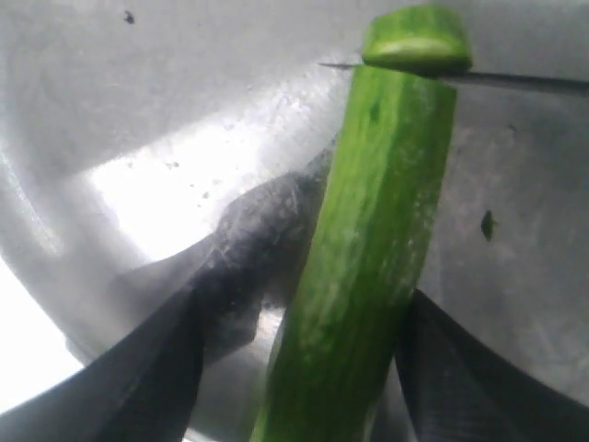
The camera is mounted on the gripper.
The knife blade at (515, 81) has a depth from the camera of 12.0 centimeters.
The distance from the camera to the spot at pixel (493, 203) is 12.3 centimeters.
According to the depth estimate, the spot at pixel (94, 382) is 7.5 centimeters from the camera.
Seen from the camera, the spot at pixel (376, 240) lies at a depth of 9.8 centimeters.
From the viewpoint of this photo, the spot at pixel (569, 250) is 12.3 centimeters away.
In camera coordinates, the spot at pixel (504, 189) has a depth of 12.3 centimeters.
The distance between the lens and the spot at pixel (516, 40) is 11.8 centimeters.
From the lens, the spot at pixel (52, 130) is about 12.8 centimeters away.
